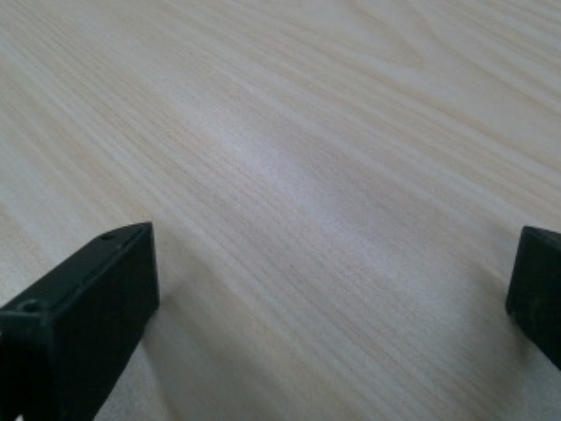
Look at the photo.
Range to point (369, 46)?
About 143 mm
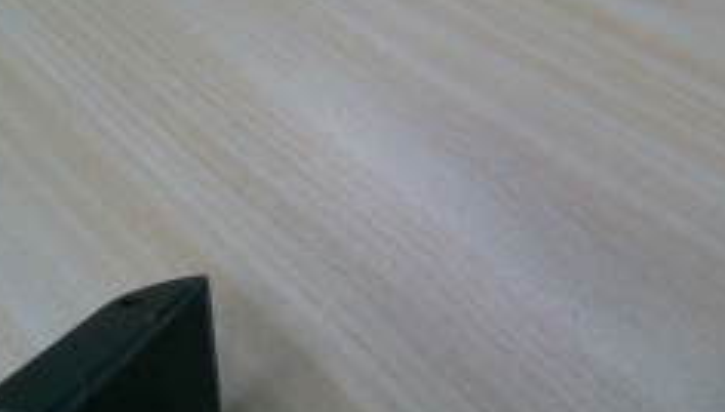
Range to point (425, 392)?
About 99 mm
